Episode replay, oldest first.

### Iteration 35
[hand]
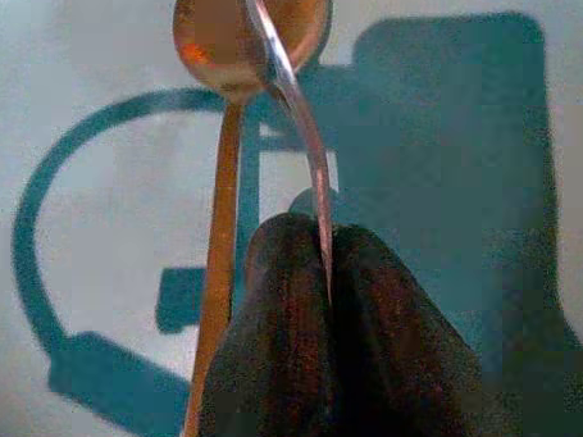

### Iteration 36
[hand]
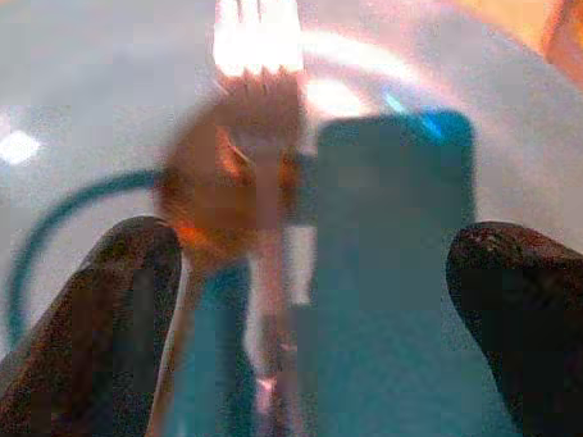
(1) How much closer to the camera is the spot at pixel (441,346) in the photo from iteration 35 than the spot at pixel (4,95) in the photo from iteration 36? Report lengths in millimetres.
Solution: 71 mm
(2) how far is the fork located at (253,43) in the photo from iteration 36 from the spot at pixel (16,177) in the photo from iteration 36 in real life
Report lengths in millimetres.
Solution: 76 mm
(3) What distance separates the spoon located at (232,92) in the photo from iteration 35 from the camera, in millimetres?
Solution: 131 mm
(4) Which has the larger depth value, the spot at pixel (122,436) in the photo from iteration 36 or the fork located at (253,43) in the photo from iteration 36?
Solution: the fork located at (253,43) in the photo from iteration 36
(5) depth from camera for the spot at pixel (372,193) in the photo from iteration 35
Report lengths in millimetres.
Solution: 118 mm
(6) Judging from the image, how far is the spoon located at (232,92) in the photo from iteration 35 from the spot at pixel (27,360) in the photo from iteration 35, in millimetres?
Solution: 78 mm
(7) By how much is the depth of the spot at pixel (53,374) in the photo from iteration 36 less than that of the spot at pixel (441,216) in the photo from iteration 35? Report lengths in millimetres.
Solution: 55 mm
